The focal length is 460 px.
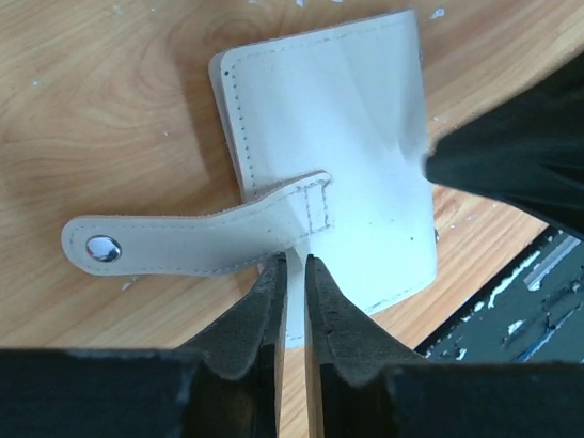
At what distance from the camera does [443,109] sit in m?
0.189

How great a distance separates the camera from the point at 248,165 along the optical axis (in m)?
0.142

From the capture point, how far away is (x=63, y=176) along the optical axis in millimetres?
129

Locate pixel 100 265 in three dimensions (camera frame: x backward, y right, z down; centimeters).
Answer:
(-13.6, -5.6, 1.4)

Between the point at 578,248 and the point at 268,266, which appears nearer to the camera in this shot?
the point at 268,266

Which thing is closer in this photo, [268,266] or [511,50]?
[268,266]

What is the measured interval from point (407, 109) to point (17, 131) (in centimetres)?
12.0

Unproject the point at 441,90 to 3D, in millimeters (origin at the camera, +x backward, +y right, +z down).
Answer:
(-186, 61, -52)

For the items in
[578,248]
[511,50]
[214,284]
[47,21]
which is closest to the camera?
[47,21]

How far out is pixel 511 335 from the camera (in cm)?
26.8

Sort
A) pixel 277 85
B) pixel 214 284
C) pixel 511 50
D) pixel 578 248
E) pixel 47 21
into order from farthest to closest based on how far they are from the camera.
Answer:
1. pixel 578 248
2. pixel 511 50
3. pixel 214 284
4. pixel 277 85
5. pixel 47 21

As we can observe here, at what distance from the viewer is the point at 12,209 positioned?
12.6cm

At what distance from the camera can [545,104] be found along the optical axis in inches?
4.44

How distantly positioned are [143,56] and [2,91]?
0.120 ft

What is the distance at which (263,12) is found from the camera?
142 millimetres

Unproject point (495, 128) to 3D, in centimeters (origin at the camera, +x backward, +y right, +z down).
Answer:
(-12.5, 5.6, -2.5)

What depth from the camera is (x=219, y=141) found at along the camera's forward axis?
0.485ft

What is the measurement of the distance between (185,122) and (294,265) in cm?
5.7

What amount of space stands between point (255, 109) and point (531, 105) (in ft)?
0.248

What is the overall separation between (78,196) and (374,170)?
94 millimetres

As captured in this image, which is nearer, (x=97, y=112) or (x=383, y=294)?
(x=97, y=112)

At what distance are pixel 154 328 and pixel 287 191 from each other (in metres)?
0.065

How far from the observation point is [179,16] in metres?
0.131
